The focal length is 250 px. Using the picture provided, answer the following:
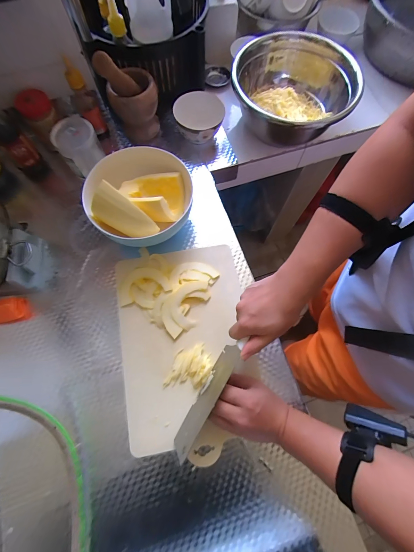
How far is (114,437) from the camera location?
702mm

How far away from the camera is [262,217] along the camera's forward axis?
1.079 m

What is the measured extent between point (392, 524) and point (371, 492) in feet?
0.084

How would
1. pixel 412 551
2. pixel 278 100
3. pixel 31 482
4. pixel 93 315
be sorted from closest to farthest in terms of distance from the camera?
pixel 412 551
pixel 31 482
pixel 278 100
pixel 93 315

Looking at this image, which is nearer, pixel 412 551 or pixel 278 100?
pixel 412 551

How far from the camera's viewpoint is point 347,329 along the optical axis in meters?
0.449

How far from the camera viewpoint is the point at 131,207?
422 mm

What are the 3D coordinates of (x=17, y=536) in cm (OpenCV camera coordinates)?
(-28.1, 38.7, 37.2)

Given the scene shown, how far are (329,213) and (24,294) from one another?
1.803ft

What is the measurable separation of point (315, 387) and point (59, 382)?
687 millimetres

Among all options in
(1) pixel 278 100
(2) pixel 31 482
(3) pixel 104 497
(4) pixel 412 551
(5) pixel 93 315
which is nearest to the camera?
(4) pixel 412 551

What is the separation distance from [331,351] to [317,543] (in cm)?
30.3

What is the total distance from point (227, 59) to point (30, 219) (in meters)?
0.665

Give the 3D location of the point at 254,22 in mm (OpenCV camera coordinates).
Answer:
(120, -640, 633)

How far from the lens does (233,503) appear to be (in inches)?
24.87

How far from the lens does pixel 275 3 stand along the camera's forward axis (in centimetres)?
58.0

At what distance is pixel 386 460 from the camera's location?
276 mm

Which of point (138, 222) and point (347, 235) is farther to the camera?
point (138, 222)

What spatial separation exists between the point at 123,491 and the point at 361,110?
3.646 ft

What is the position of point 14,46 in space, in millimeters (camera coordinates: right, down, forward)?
(-317, -379, 414)

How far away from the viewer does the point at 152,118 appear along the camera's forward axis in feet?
1.896

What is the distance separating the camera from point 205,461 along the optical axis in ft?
1.335

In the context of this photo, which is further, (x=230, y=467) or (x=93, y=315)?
(x=93, y=315)
